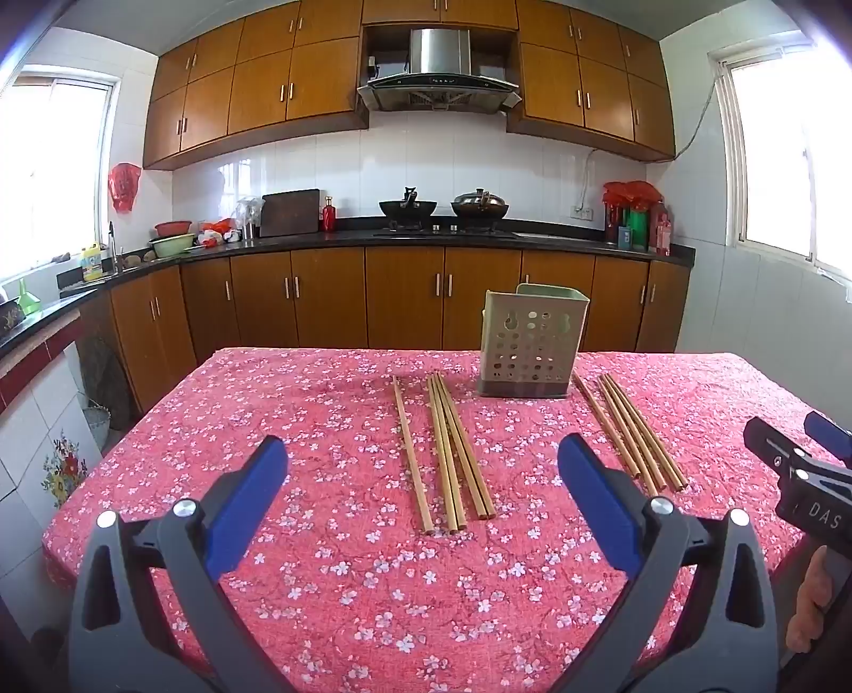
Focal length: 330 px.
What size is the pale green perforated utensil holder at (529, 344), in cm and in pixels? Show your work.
Physical size ≈ 15.5 cm
Edge pixels: (530, 398), (537, 284)
Size in the image = √((537 - 530)² + (398 - 284)²) = 114 px
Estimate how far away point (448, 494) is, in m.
0.260
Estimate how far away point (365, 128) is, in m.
1.688
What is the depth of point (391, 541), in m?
0.216
